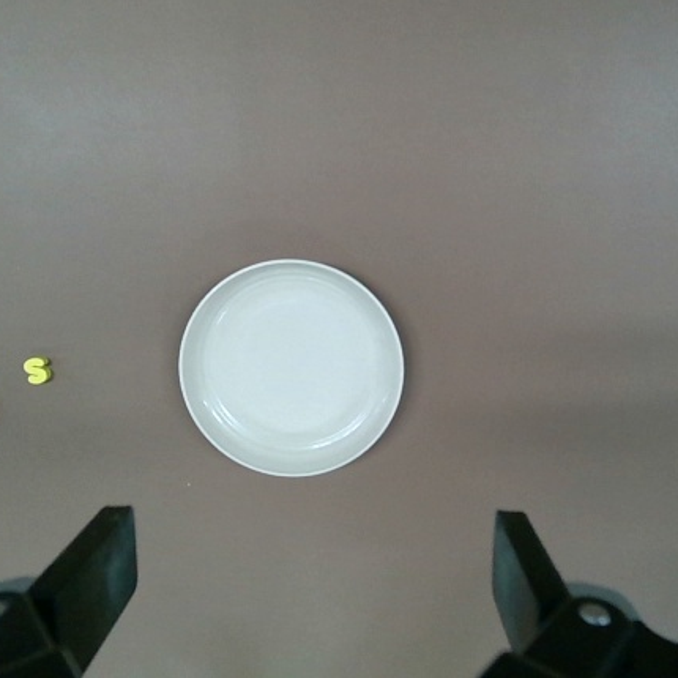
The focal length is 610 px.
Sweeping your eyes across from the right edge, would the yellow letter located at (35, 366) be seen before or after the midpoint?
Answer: after
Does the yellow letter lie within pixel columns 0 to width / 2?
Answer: yes
